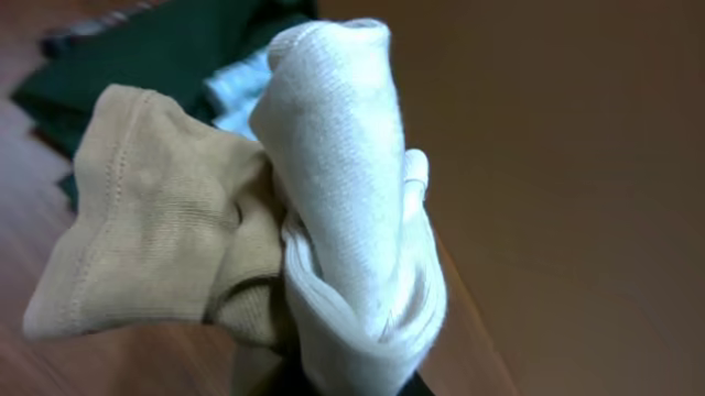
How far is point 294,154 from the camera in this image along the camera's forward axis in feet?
0.215

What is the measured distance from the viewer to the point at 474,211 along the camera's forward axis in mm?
509

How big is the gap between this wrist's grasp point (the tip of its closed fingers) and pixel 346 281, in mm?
35

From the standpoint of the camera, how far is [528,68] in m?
0.373

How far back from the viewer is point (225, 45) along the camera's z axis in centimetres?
29.1

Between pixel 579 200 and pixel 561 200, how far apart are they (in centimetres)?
2.0

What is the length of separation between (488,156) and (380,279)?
1.398 feet

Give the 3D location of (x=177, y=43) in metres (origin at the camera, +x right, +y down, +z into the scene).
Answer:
(-0.137, -0.122, 0.277)

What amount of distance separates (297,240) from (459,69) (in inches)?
16.07

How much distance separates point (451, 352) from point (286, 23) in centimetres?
50.5

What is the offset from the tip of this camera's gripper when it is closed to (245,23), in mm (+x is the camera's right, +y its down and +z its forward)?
(-90, -180, 201)

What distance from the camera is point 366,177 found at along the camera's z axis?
0.064 metres

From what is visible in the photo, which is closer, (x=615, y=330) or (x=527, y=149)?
(x=527, y=149)

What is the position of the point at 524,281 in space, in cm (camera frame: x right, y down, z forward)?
(24.7, 11.8, 51.4)

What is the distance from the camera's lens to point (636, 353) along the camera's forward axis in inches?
17.98

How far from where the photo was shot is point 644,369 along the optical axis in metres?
0.459

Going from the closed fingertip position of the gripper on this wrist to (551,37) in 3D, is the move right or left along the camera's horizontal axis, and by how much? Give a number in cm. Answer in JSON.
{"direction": "right", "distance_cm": 19.4}

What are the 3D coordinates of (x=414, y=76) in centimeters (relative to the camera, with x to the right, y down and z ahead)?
(7.9, -15.8, 46.0)

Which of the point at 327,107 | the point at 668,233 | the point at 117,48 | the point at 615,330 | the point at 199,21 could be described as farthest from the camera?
the point at 615,330

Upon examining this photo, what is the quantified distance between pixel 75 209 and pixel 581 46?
18.69 inches

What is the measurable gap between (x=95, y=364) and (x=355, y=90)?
1.130 ft

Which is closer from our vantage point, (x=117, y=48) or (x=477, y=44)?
(x=117, y=48)

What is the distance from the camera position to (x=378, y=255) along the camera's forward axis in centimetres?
6.6

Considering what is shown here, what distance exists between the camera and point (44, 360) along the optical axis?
0.270 metres

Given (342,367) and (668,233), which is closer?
(342,367)

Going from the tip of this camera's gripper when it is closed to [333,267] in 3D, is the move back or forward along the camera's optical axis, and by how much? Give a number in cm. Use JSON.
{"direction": "back", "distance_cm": 2.9}

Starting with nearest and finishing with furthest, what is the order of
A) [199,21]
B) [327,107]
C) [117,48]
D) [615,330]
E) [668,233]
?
1. [327,107]
2. [117,48]
3. [199,21]
4. [668,233]
5. [615,330]
